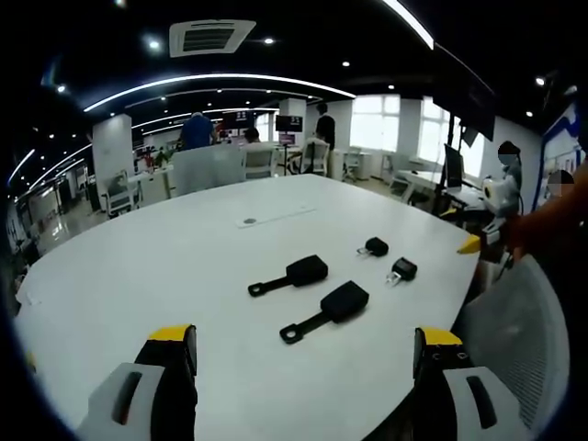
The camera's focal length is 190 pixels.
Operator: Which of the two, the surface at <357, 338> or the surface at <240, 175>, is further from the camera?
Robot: the surface at <240, 175>
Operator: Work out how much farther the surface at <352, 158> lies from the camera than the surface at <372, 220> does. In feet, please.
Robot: 11.5 ft
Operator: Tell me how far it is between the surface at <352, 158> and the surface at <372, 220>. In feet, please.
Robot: 13.1 ft
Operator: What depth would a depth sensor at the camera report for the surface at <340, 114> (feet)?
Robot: 16.0 ft
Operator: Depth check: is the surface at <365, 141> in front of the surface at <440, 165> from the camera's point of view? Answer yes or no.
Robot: no
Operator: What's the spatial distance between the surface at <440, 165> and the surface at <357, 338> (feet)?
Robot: 14.4 ft
